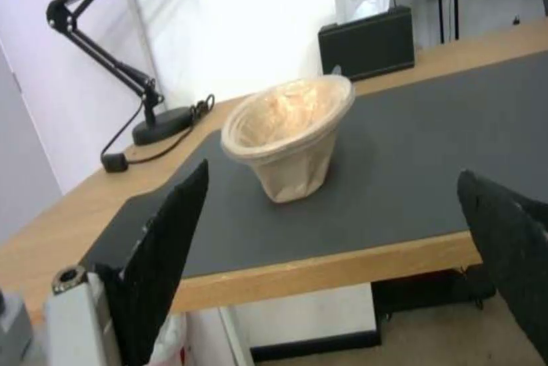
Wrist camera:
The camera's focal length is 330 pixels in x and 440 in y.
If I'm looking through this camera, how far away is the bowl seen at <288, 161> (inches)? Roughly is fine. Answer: about 12 in
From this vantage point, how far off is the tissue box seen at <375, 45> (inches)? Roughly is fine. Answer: about 27 in
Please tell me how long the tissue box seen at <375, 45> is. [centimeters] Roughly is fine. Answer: about 19 cm
